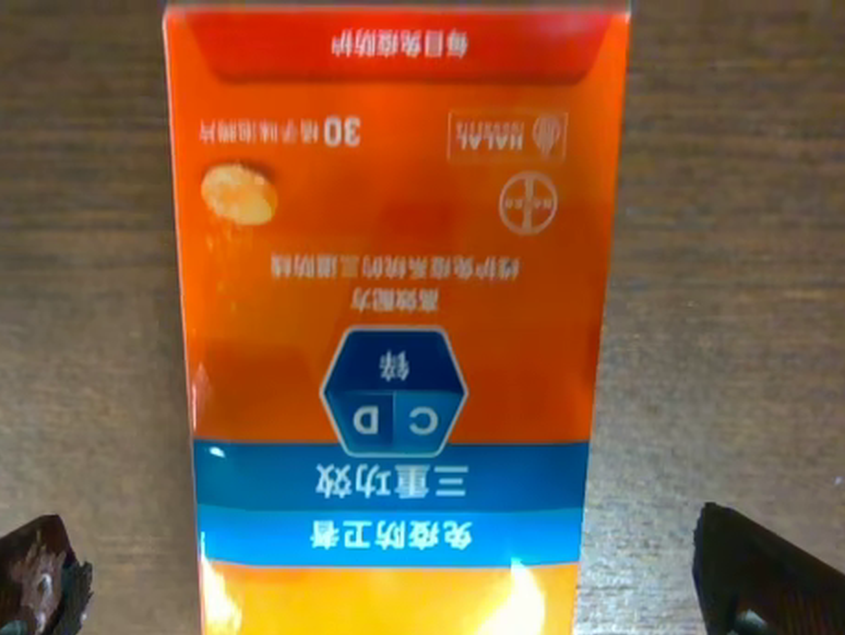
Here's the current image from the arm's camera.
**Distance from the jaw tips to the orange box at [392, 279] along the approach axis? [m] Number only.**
0.02

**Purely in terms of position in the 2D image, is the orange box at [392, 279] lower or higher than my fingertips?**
Higher

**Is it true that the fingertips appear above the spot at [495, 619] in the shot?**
Yes

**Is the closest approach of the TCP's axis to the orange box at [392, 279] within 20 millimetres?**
No

